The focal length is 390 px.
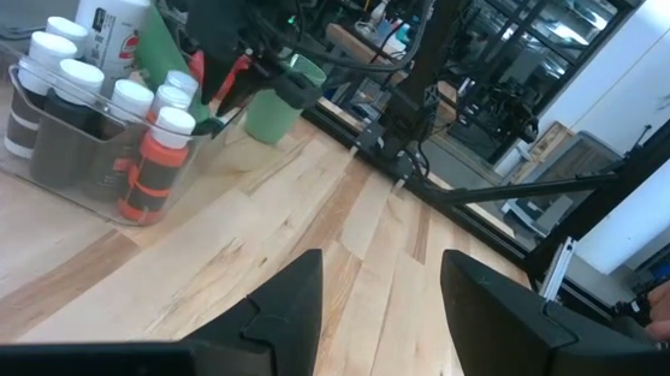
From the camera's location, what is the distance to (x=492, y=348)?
0.08 metres

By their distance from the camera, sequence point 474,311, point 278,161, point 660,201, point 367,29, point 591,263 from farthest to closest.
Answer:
point 591,263
point 660,201
point 367,29
point 278,161
point 474,311

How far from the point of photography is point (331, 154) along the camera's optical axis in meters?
0.68

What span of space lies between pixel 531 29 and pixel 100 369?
4387 mm

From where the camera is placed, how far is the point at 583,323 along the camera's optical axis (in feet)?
0.21

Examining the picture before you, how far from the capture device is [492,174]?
3.70 metres

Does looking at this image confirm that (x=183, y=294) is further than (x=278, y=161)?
No

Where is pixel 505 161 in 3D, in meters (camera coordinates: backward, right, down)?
(-3.715, 1.668, -0.258)

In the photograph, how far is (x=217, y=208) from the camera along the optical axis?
1.350 feet

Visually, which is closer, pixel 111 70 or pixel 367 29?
pixel 111 70

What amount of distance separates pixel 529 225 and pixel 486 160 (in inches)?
58.99

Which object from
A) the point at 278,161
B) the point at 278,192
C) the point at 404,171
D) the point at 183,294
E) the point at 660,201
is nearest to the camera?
the point at 183,294

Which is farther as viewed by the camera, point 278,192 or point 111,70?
point 278,192

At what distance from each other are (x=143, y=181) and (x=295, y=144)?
0.34m

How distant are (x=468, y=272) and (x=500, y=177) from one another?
395.9 cm

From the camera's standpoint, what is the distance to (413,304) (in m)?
0.46

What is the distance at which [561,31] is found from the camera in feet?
11.85

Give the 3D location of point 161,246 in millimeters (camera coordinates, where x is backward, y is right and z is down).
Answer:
(-335, -146, 50)

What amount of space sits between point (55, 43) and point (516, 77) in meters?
4.19

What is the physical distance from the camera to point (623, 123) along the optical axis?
358.4 centimetres

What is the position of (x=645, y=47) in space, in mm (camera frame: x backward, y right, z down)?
(-3407, 2838, -1289)

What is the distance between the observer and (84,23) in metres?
0.33

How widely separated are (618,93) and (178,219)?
14.333 feet
